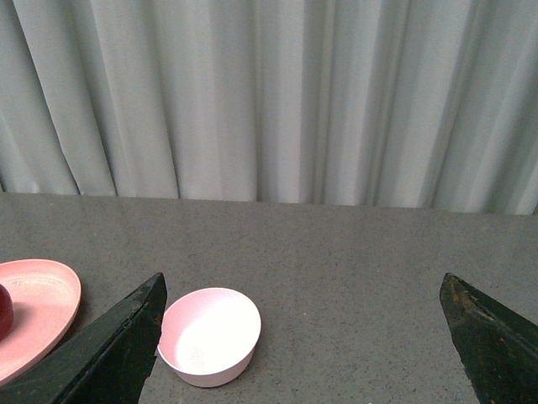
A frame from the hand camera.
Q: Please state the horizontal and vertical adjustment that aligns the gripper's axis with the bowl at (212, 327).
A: left 84 mm / down 290 mm
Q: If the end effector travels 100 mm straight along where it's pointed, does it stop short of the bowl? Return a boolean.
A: true
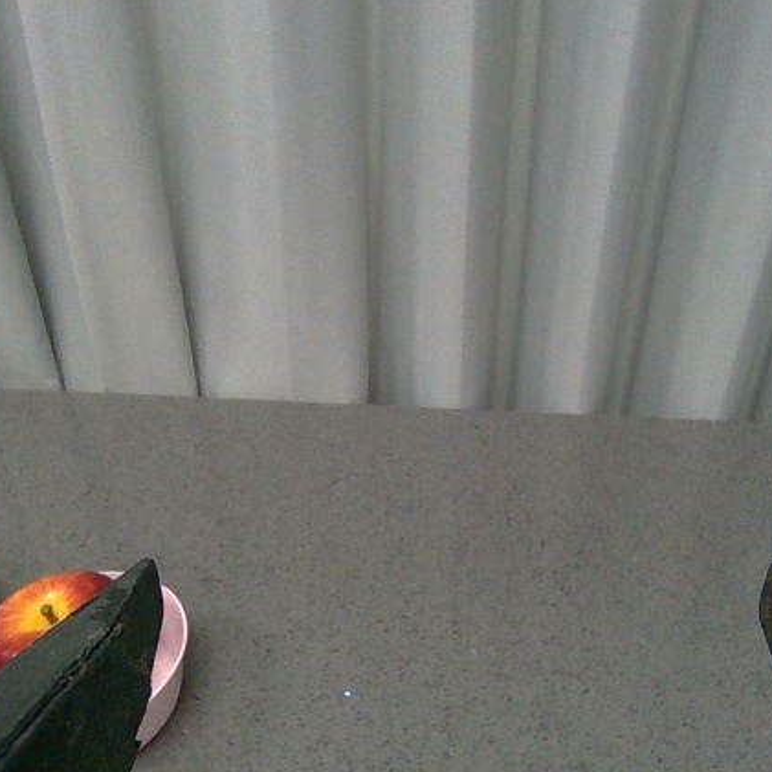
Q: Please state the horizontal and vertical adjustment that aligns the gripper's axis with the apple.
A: left 196 mm / down 211 mm
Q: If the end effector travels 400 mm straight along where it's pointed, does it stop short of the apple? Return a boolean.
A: false
